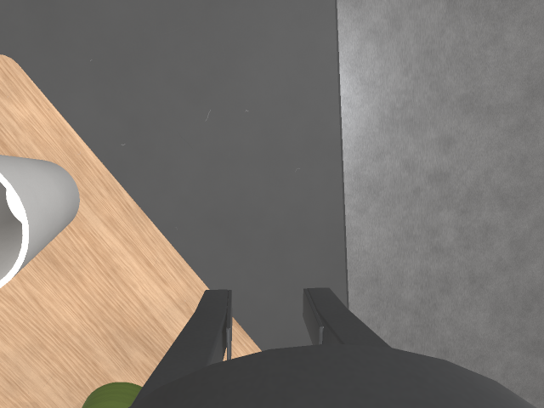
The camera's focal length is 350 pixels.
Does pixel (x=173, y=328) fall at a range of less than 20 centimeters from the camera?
no
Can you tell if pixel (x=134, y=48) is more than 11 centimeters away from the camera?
yes
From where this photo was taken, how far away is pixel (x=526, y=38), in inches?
36.1 inches
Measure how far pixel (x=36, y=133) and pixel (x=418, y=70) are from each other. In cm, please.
90.2 centimeters
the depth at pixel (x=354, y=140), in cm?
91.9 centimeters
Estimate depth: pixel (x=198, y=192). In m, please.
0.243 meters
